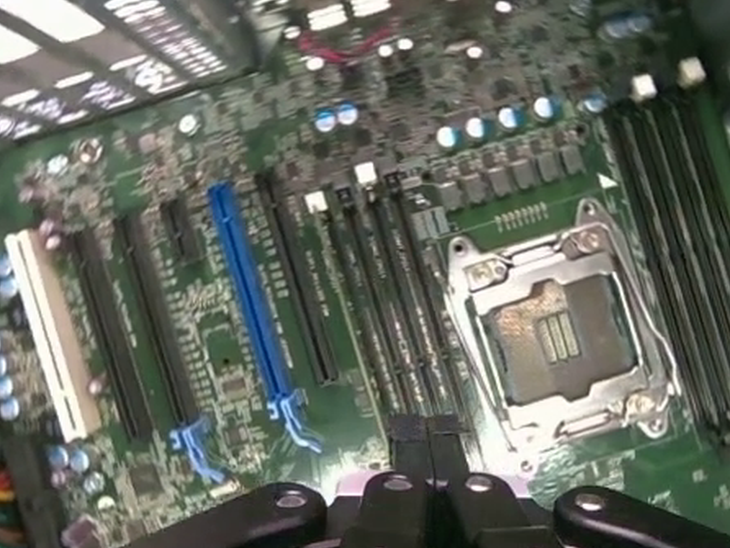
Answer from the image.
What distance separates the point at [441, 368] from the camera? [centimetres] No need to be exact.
27 centimetres

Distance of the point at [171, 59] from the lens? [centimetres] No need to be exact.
23 centimetres

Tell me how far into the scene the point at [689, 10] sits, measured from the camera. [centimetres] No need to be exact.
26 centimetres

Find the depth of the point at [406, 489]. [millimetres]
109 millimetres

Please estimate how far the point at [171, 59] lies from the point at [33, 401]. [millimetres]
156 millimetres

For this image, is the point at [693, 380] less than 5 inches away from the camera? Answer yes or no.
no

